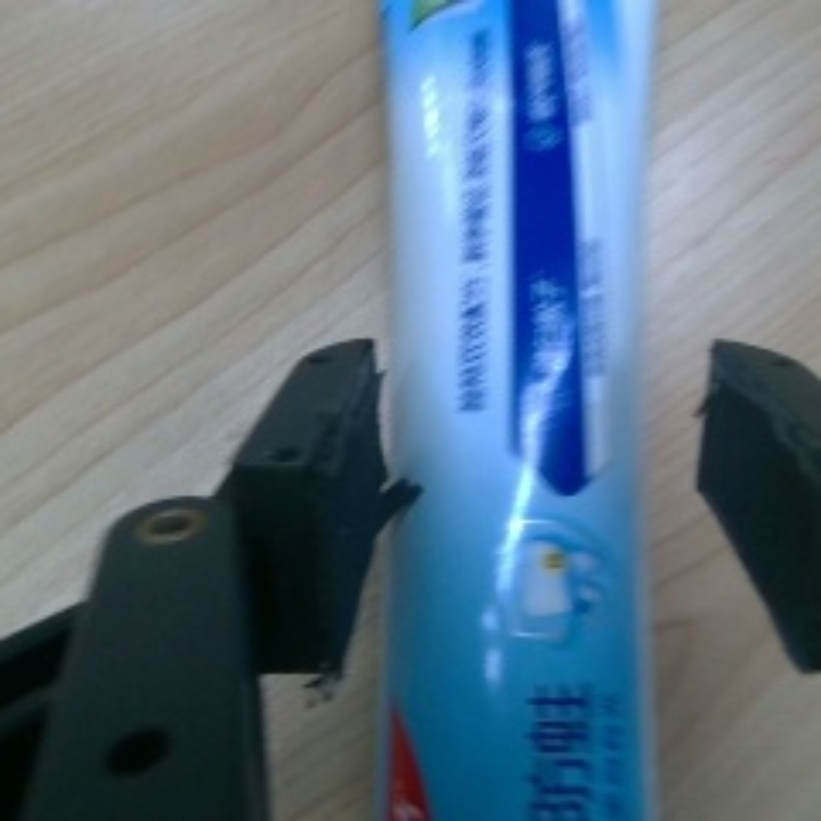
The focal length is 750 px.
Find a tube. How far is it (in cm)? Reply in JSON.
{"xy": [514, 706], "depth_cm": 9.7}
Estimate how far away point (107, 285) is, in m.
0.140
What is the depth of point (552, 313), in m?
0.111
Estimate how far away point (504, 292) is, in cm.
11.2
